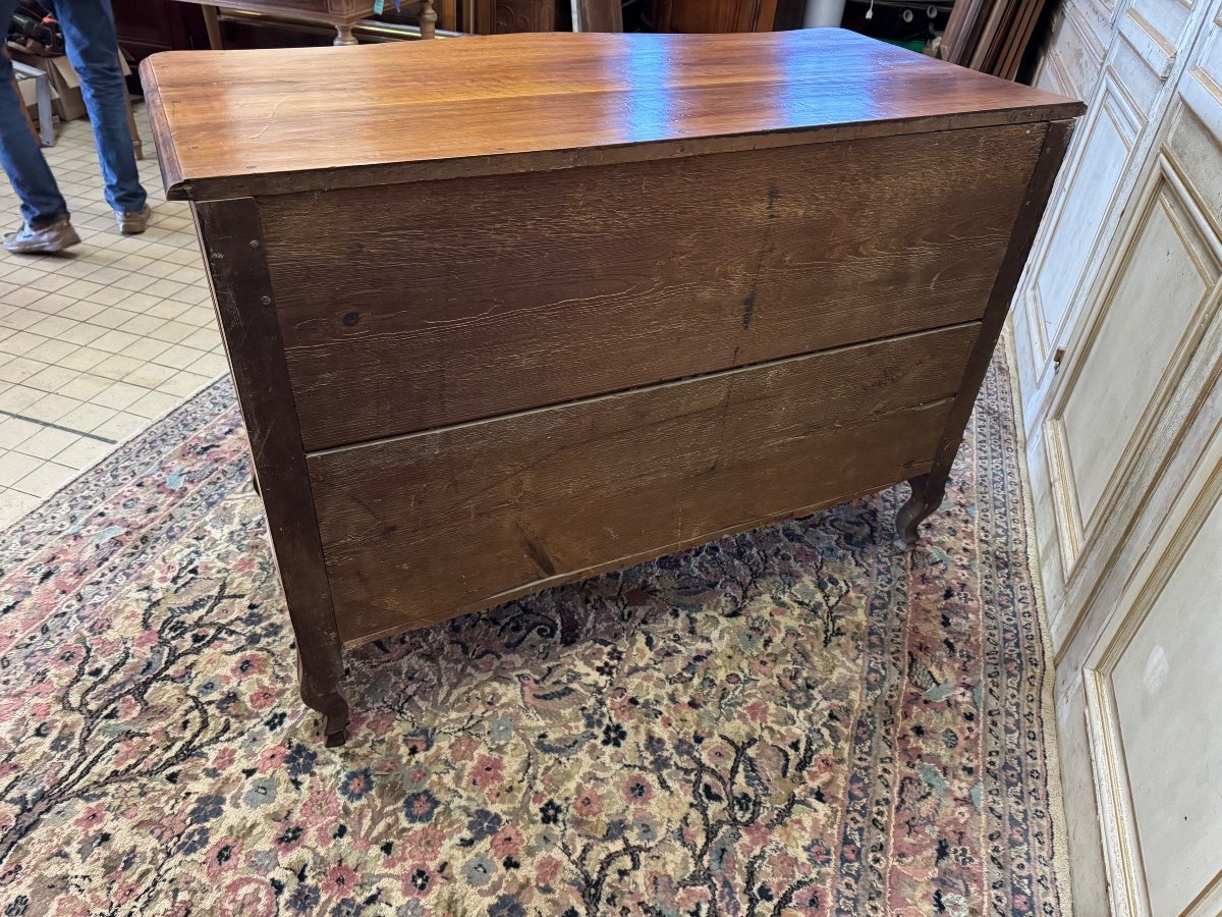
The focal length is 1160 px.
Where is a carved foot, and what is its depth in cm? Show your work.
Position in the image: (325, 703)
Endpoints: (299, 656), (343, 742)
Size in the image = sqrt((343 - 299)^2 + (742 - 656)^2) = 97 px
Physical size: about 14.1 cm
Depth = focal length * physical size / size in the image = 1160 * 14.1 / 97 = 168.6 cm
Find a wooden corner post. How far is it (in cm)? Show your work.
Position in the image: (276, 442)
Endpoints: (221, 201), (338, 744)
Size in the image = sqrt((338 - 221)^2 + (744 - 201)^2) = 555 px
Physical size: about 68.2 cm
Depth = focal length * physical size / size in the image = 1160 * 68.2 / 555 = 142.5 cm
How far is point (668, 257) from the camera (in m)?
1.55
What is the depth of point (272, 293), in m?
1.34
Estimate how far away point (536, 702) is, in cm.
184.5
